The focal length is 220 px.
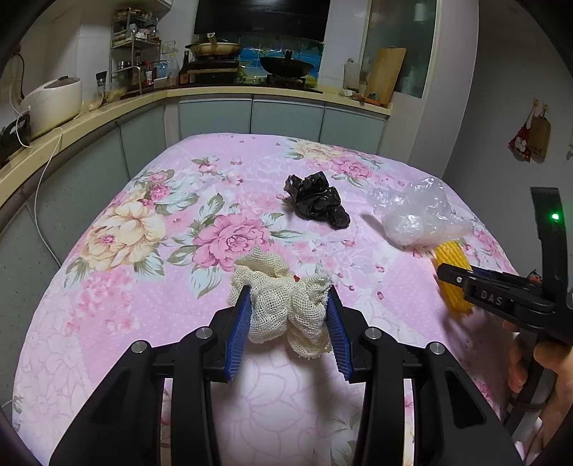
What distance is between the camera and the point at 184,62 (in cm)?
99.7

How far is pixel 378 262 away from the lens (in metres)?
0.208

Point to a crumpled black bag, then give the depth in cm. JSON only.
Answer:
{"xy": [317, 201], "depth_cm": 23.2}

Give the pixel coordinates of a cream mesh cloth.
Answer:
(287, 305)

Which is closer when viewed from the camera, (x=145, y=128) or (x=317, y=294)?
(x=317, y=294)

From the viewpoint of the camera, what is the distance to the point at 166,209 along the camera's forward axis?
225 millimetres

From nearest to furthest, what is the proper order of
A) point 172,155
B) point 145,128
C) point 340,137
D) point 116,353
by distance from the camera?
1. point 116,353
2. point 172,155
3. point 145,128
4. point 340,137

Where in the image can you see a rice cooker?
(54, 100)

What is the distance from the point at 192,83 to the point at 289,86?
605mm

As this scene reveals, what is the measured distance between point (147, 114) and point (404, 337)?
1009 millimetres

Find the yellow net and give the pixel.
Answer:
(458, 300)

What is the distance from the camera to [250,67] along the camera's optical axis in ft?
3.825

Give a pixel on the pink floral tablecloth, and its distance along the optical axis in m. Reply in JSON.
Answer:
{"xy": [143, 222], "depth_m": 0.205}

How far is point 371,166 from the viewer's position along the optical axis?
396mm

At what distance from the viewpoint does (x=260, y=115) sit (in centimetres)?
94.4

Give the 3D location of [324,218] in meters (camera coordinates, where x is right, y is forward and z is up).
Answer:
(0.044, 0.252, 0.023)

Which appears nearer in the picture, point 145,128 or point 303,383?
point 303,383

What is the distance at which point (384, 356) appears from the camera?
62 mm

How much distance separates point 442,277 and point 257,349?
18.8cm

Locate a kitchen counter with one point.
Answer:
[107,111]

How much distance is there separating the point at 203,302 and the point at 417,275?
8.05 inches

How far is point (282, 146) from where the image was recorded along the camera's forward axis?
393 mm

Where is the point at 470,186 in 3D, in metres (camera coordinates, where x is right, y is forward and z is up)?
(1.821, 1.568, 0.509)
